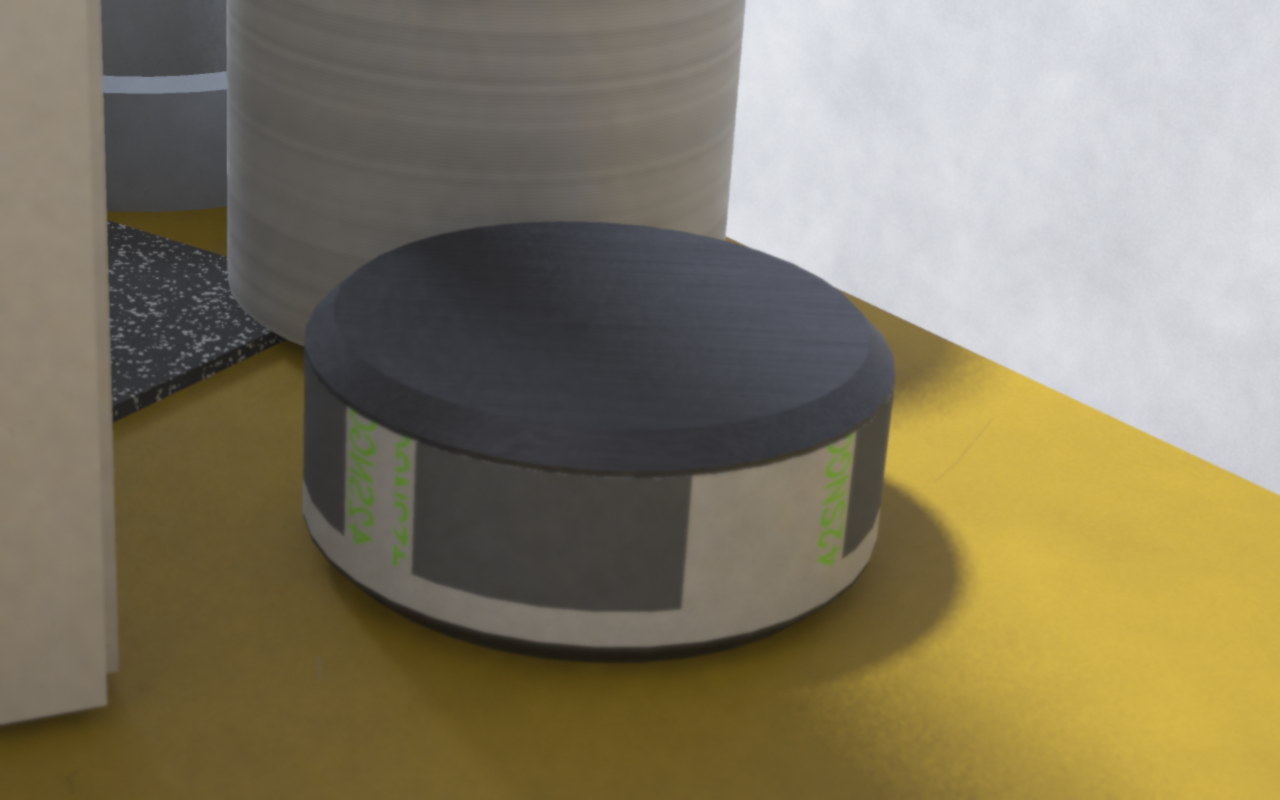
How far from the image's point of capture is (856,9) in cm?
84.4

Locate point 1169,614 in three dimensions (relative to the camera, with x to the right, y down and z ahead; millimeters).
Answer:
(77, 31, 352)

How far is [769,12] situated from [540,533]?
23.10 inches

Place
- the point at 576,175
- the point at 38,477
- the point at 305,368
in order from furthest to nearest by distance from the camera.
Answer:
the point at 576,175 → the point at 305,368 → the point at 38,477

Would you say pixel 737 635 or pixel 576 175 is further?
pixel 576 175

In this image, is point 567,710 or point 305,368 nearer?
point 567,710

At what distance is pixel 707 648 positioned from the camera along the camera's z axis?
1.076 feet

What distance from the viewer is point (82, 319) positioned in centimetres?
28.3

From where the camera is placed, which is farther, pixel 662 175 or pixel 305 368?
pixel 662 175

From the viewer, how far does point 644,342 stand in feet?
1.118

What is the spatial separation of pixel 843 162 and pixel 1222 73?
17.1 centimetres

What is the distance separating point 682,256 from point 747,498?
64 millimetres

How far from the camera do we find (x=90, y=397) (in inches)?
11.33

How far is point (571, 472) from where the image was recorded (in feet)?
1.025

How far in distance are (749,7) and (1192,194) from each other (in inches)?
8.09

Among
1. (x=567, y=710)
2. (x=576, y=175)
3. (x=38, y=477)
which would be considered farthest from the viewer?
(x=576, y=175)

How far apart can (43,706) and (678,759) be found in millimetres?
80

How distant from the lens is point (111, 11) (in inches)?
21.34

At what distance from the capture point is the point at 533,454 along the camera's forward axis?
31.3 centimetres

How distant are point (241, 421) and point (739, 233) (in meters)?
0.542

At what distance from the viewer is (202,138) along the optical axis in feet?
1.545

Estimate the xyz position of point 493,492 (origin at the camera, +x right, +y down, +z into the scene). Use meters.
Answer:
(-0.019, 0.012, 0.315)

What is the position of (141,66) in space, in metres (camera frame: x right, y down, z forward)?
(-0.113, -0.075, 0.549)
